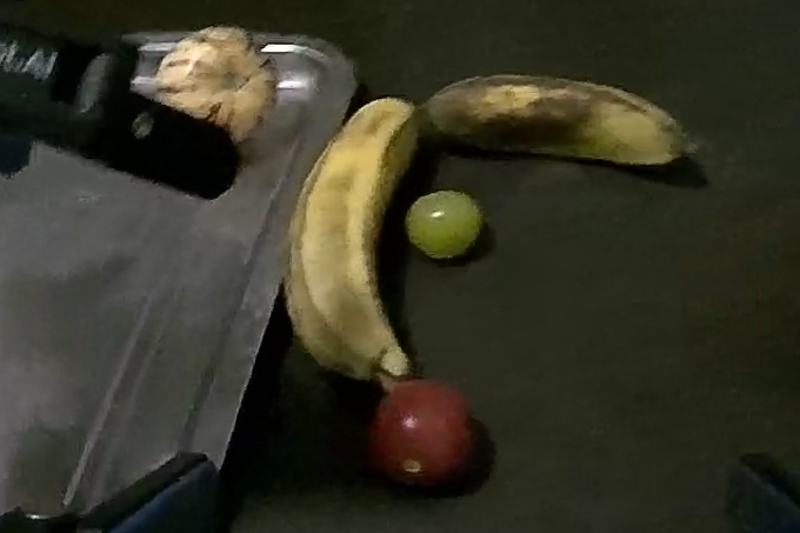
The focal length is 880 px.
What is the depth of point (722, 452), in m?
0.266
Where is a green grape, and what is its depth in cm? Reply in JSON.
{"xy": [446, 221], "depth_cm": 31.3}
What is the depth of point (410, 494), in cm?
25.9
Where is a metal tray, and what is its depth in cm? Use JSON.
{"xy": [14, 344], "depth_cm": 29.8}
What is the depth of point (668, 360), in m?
0.291
